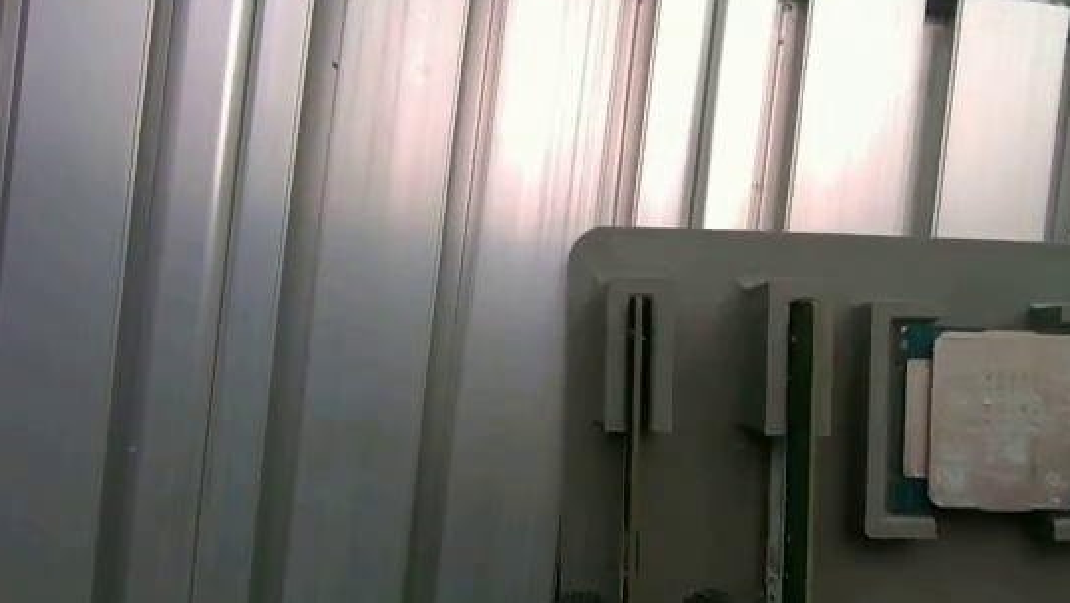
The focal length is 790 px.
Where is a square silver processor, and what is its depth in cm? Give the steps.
Position in the image: (1013, 397)
Edge pixels: (1001, 510), (1005, 333)
Span in the image = sqrt((1005 - 1001)^2 + (510 - 333)^2) = 177 px
Physical span: about 4.3 cm
Depth = focal length * physical span / span in the image = 790 * 4.3 / 177 = 19.2 cm
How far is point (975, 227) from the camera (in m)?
0.208
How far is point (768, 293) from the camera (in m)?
0.178
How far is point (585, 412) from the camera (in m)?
0.199
